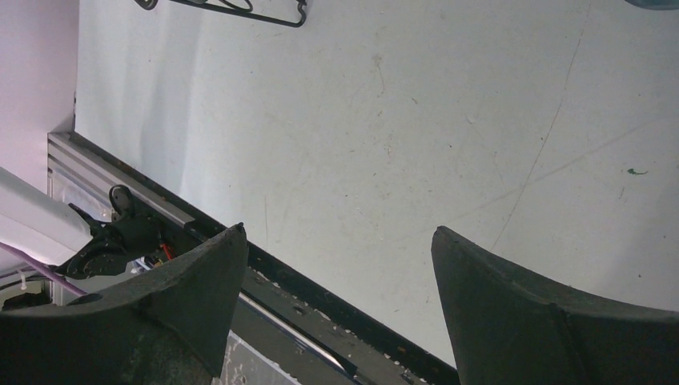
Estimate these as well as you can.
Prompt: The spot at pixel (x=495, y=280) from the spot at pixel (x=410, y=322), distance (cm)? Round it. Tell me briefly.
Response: Somewhere around 32 centimeters.

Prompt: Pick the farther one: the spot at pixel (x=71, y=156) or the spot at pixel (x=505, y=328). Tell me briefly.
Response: It would be the spot at pixel (x=71, y=156).

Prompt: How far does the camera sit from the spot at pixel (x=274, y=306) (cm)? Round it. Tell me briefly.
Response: Estimated at 47 centimeters.

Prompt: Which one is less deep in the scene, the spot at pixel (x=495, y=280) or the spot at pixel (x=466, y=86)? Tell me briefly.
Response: Looks like the spot at pixel (x=495, y=280).

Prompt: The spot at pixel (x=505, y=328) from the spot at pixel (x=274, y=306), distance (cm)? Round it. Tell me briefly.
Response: Estimated: 43 centimeters.

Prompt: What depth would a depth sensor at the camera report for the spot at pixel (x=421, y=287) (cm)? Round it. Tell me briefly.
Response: It's about 37 centimeters away.

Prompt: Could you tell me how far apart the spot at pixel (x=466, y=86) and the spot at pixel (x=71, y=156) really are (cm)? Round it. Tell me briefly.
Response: Around 67 centimeters, point to point.

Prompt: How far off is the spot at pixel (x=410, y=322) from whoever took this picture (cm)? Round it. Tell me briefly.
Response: The depth is 38 centimeters.

